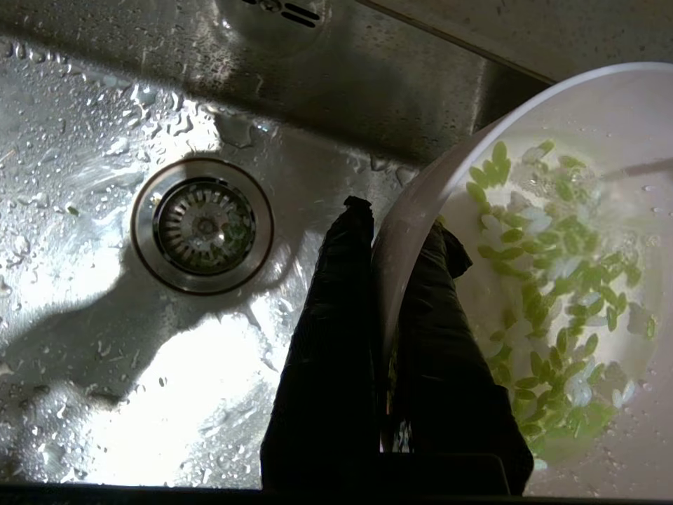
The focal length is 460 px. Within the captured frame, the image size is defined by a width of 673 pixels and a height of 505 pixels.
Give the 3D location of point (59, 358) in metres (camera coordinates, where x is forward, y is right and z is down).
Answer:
(0.384, -0.234, 0.090)

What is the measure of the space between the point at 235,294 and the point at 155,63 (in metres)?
0.204

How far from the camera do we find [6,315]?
14.61 inches

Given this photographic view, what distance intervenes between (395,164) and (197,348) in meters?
0.258

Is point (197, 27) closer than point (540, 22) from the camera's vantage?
No

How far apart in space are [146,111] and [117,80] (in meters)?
0.033

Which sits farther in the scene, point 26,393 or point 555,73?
point 26,393

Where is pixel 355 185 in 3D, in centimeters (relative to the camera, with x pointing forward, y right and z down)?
(45.0, 1.8, -6.5)

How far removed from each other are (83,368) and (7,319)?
71 millimetres

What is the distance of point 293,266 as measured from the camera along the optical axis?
42.9 cm

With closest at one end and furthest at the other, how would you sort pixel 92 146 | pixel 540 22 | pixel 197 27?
pixel 540 22 < pixel 197 27 < pixel 92 146

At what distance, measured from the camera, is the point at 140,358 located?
0.401m

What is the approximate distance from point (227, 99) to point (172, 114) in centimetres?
5.0

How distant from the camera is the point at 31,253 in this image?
1.231ft

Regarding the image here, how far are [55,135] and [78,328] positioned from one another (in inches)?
6.38

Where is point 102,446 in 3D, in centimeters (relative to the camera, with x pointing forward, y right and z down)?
(39.7, -20.4, 16.9)

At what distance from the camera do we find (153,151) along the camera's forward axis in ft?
1.322

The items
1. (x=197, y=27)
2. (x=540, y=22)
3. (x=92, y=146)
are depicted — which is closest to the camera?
(x=540, y=22)

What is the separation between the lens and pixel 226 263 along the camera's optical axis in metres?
0.425

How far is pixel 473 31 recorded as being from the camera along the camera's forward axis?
23.8 centimetres

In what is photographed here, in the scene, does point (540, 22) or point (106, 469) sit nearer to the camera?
point (540, 22)

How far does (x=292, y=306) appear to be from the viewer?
0.427 m

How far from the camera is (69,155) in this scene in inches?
15.01
